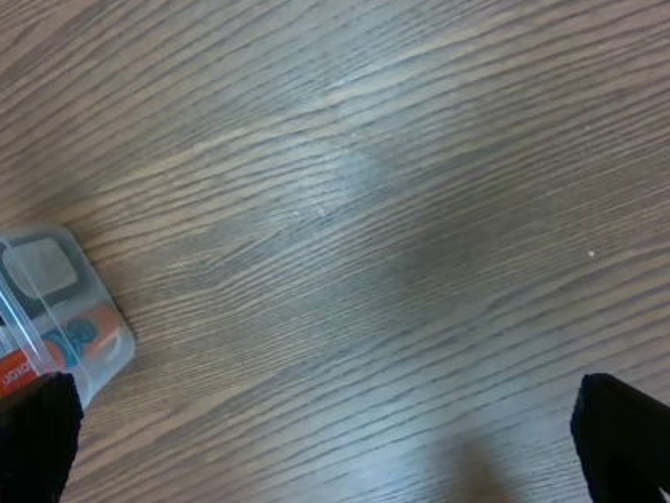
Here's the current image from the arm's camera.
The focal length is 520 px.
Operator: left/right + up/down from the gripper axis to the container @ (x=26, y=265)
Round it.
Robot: 17 cm to the left, 8 cm down
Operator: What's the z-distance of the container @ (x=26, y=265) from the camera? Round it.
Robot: 30 cm
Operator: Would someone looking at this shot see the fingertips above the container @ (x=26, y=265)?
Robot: no
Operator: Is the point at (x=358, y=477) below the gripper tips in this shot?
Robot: yes
